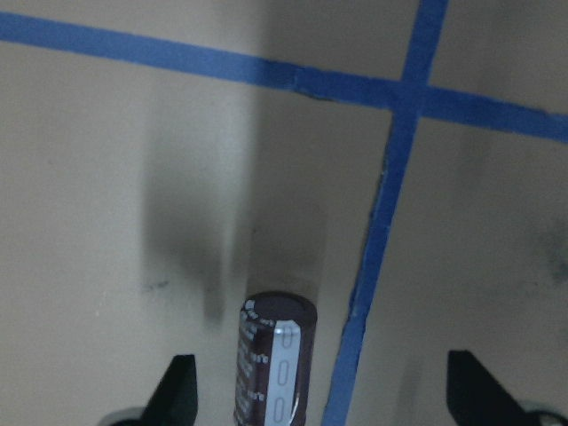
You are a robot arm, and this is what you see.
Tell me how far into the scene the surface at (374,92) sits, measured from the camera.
15.1 centimeters from the camera.
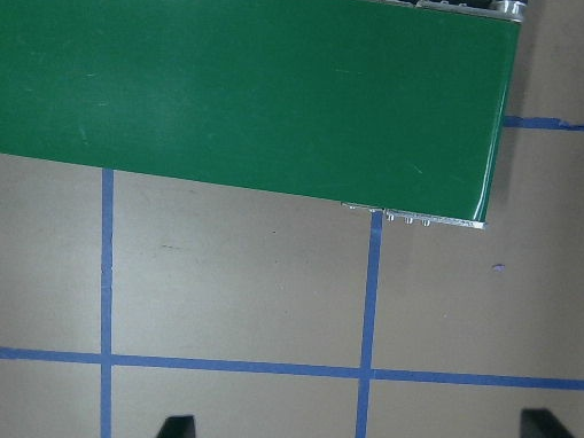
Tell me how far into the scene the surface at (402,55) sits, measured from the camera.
39.3 centimeters from the camera.
